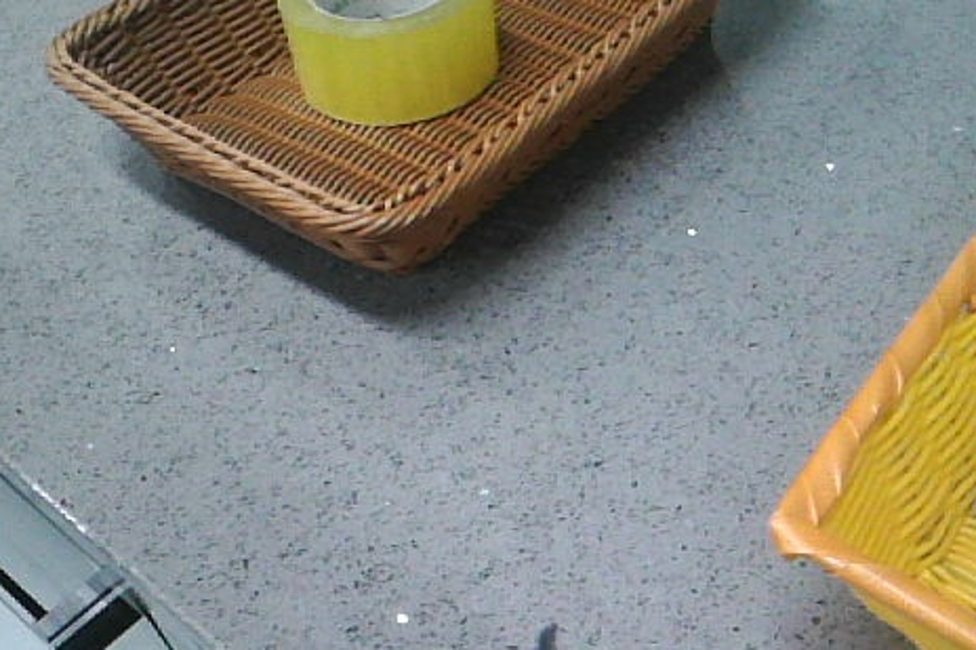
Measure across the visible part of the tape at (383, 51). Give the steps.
True span ≈ 10.5 cm
Edge pixels: (293, 53), (497, 53)
Span in the image = 497 − 293 = 204 px
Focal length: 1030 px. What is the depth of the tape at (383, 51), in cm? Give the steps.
Distance = focal length × true span ÷ span in the image = 1030 × 10.5 ÷ 204 = 53.0 cm
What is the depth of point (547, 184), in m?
0.525
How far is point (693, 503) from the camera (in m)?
0.398
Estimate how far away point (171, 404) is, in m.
0.449
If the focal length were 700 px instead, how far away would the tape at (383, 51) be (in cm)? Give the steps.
Distance = focal length × true span ÷ span in the image = 700 × 10.5 ÷ 204 = 36.0 cm
